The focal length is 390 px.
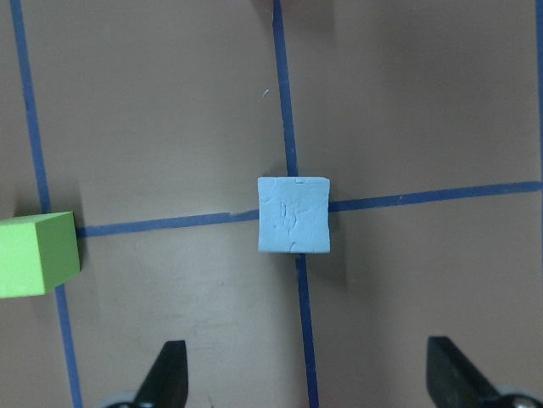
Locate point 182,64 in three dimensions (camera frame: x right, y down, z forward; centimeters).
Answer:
(-7.7, -11.6, 32.9)

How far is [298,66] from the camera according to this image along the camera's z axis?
328mm

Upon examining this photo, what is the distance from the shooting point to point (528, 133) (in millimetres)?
333

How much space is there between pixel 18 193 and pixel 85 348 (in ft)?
0.493

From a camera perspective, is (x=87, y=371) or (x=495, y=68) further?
(x=87, y=371)

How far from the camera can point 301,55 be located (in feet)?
1.073

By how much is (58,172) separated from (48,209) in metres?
0.033

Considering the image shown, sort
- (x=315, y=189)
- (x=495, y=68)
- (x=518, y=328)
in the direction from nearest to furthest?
(x=315, y=189), (x=495, y=68), (x=518, y=328)

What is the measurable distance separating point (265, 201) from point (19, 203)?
22.2 cm

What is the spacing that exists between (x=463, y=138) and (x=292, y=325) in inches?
8.71

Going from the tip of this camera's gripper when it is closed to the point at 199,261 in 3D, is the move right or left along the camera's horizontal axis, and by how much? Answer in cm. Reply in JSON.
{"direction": "left", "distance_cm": 7.9}

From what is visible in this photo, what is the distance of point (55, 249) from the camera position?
314mm

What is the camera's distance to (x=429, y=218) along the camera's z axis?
342mm

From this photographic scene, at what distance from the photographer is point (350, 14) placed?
0.323 metres

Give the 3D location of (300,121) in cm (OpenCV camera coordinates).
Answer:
(2.2, -7.0, 33.3)

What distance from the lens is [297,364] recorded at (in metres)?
0.357

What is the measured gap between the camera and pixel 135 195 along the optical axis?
34.1 centimetres

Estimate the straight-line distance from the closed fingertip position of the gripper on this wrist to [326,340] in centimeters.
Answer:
20.8

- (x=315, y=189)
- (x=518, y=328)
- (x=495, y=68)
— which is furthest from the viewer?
(x=518, y=328)

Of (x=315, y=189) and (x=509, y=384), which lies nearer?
(x=315, y=189)

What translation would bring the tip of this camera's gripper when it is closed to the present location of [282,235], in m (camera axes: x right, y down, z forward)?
(-0.006, -0.035, 0.132)

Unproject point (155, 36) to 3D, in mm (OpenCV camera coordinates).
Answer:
(-100, -139, 327)

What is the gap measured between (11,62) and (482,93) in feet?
1.307

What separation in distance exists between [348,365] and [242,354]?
9.7 cm

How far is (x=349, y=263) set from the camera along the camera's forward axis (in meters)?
0.347

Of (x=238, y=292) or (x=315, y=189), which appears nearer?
(x=315, y=189)

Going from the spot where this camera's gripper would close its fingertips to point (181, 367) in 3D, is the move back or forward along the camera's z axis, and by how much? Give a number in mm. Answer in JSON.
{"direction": "back", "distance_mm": 23}
